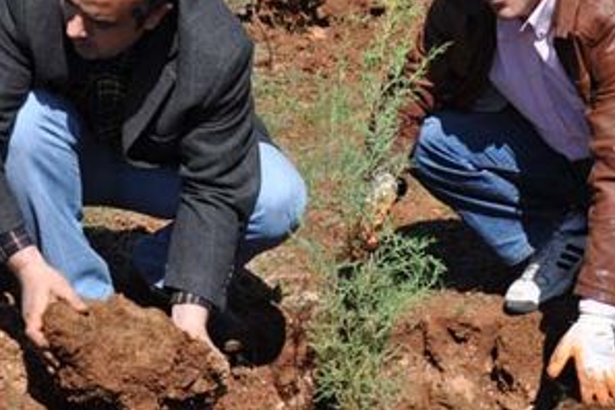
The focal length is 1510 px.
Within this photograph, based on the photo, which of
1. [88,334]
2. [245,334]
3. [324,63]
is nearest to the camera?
[88,334]

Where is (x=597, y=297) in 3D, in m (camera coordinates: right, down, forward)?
(0.73, 0.23, 3.81)

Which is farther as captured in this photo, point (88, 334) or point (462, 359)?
point (462, 359)

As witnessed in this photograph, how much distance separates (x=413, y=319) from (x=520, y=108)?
27.2 inches

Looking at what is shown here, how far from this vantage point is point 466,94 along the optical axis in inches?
172

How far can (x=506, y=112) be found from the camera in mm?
4414

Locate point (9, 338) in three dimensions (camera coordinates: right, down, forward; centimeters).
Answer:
(-81, 36, 411)

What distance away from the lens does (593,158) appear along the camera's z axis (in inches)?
158

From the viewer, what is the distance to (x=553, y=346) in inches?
168

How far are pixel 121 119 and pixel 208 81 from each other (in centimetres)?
31

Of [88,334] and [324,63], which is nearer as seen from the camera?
[88,334]

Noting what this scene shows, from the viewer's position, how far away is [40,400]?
3.93 metres

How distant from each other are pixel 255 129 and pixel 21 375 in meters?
0.91

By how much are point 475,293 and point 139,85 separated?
1.38m

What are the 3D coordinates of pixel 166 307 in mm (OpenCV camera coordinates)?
(-404, 294, 4346)

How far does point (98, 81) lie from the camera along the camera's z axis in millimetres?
3766

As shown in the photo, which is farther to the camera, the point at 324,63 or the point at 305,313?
the point at 324,63

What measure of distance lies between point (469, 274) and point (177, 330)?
138 cm

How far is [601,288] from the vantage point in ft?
12.5

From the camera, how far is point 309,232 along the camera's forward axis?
476cm

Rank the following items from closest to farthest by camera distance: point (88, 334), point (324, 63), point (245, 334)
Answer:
point (88, 334) < point (245, 334) < point (324, 63)

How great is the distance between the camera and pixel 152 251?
4193 millimetres

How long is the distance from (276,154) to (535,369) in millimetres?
948
